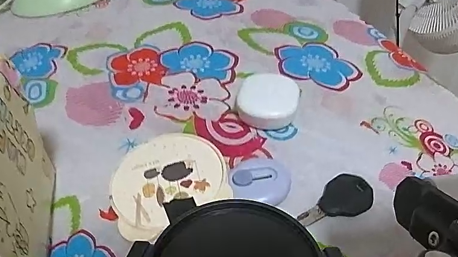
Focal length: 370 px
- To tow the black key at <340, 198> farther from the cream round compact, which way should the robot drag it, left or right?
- Right.
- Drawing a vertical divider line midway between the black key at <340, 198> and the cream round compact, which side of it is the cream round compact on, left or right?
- Left.
